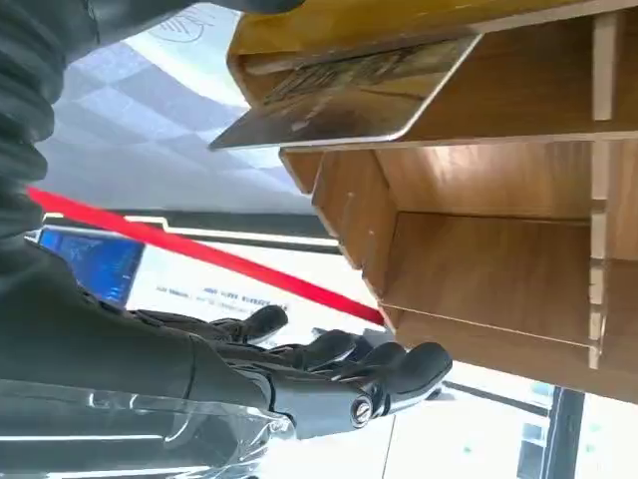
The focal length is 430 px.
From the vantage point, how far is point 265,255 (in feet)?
12.95

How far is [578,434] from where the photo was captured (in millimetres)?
2710

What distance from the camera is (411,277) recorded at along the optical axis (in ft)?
0.76

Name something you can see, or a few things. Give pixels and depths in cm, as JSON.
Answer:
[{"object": "wooden tray", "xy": [508, 270], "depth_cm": 20.9}]

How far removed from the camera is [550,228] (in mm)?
204

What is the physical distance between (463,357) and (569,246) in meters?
0.08

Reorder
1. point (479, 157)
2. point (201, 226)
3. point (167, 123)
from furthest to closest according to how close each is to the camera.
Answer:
point (201, 226), point (167, 123), point (479, 157)

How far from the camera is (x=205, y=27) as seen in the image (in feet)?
0.60

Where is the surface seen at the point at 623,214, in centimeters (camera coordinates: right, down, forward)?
(12.6, -1.1, 17.3)

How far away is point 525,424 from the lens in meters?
2.96

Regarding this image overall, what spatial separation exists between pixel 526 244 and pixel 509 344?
0.05 metres

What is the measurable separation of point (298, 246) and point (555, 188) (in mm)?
3576

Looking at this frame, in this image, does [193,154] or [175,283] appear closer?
[193,154]

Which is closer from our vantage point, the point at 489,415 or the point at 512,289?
the point at 512,289

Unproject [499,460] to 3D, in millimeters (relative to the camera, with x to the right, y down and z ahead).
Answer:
(1302, 1591, 3025)

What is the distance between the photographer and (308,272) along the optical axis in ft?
11.87

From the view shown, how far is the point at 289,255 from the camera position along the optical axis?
3785 millimetres

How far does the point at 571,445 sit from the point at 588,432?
0.707 ft
